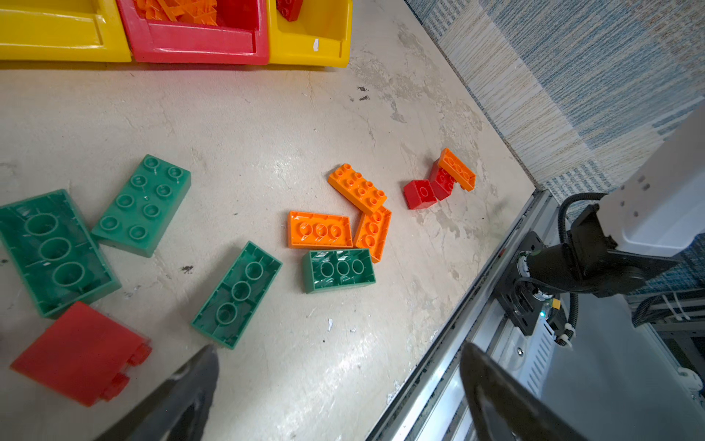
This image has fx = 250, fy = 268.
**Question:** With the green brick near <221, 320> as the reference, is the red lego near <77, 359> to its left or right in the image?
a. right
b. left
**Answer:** b.

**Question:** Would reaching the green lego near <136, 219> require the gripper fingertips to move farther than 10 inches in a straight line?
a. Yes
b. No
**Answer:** b.

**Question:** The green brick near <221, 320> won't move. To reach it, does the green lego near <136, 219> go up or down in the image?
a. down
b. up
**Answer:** a.

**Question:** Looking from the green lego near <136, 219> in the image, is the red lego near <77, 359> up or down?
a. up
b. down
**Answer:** b.

